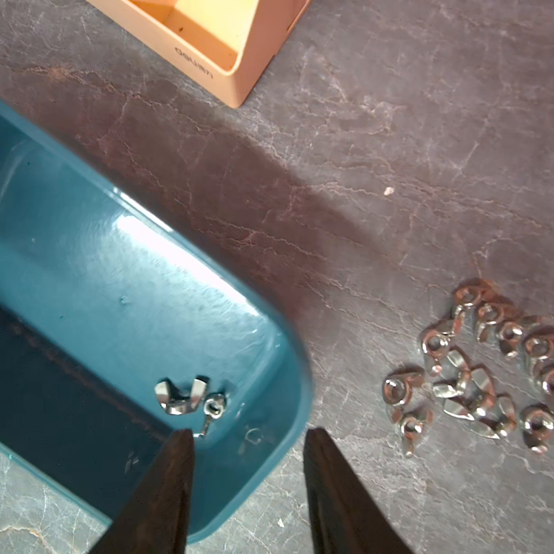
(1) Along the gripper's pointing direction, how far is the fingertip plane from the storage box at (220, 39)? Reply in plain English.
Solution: For the fingertips to be even with the storage box at (220, 39), the arm must advance 21.9 cm.
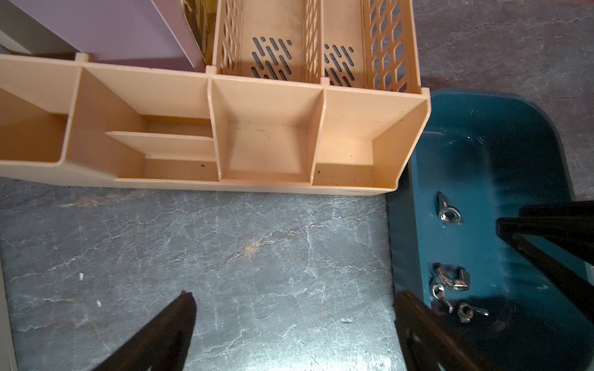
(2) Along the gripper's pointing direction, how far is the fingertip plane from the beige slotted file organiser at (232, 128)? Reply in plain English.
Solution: For the fingertips to be even with the beige slotted file organiser at (232, 128), the arm must advance 13.9 cm.
